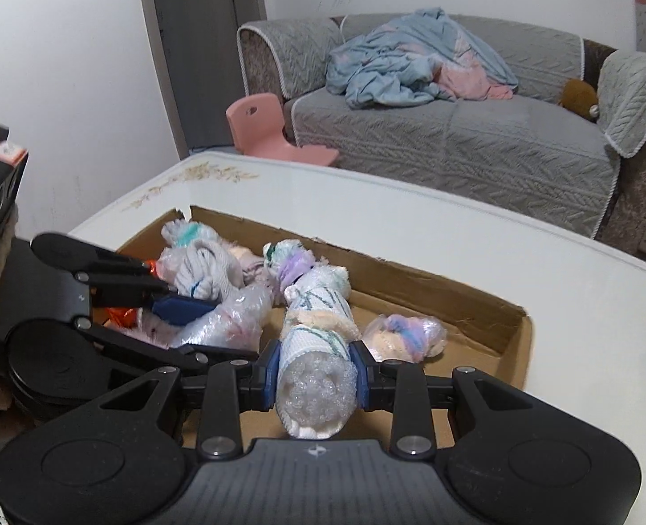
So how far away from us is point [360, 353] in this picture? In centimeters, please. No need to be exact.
around 12 centimetres

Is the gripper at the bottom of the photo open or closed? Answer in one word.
Open

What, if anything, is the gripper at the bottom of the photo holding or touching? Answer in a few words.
A wrapped, whitish roll-shaped bundle

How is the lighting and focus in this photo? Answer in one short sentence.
The scene is evenly lit and mostly clear, though a little soft.

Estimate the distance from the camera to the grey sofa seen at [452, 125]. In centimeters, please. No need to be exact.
around 91 centimetres

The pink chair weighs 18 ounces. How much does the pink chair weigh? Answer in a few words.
18 ounces

